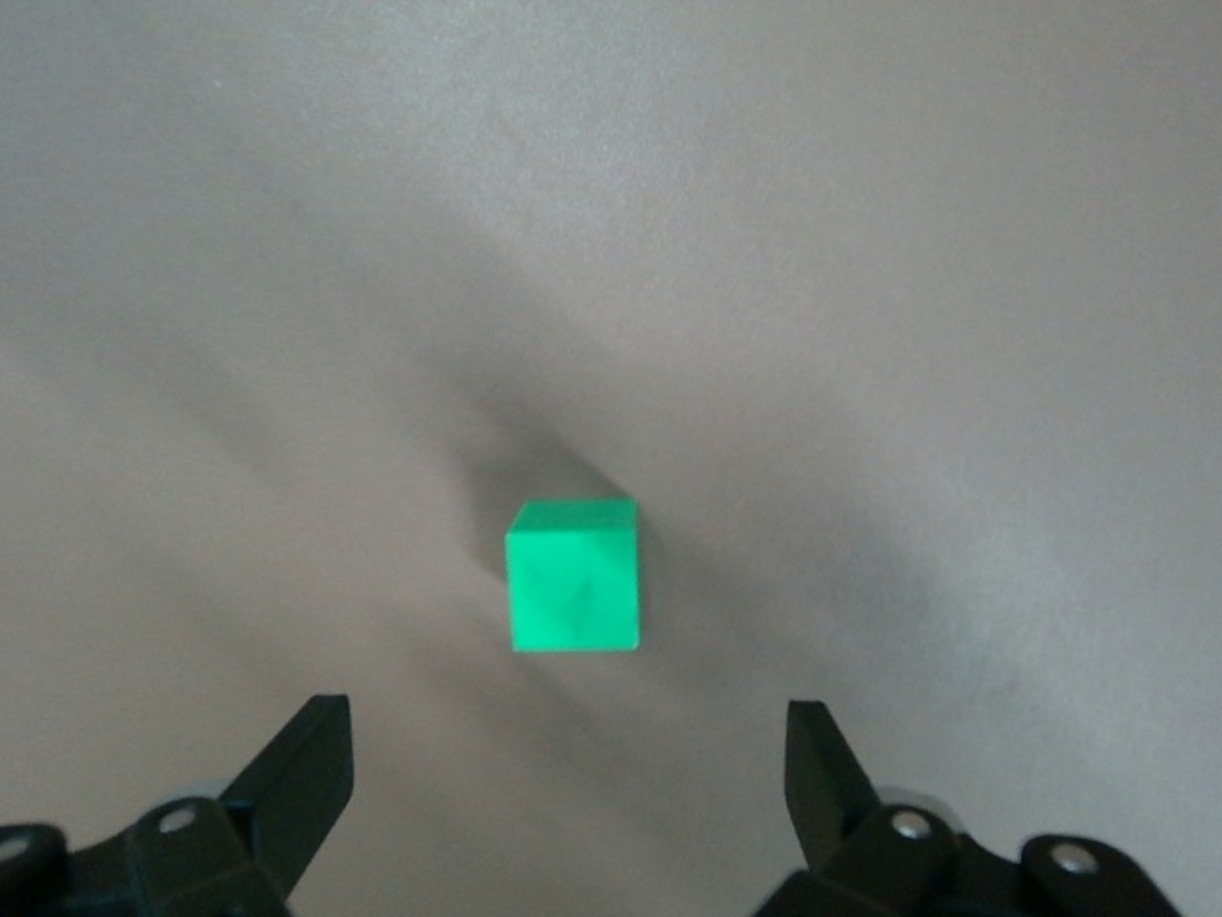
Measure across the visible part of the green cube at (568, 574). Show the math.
Physical span ≈ 3.3 cm
Endpoints: (507, 577), (641, 572)
Span in pixels = √((641 − 507)² + (577 − 572)²) = 134 px
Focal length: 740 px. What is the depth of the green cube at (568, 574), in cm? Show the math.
Distance = focal length × physical span ÷ span in pixels = 740 × 3.3 ÷ 134 = 18.2 cm
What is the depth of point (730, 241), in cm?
20.5
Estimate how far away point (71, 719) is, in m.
0.246
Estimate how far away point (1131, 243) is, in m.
0.200
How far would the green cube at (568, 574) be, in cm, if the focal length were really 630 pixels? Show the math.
Distance = focal length × physical span ÷ span in pixels = 630 × 3.3 ÷ 134 = 15.5 cm
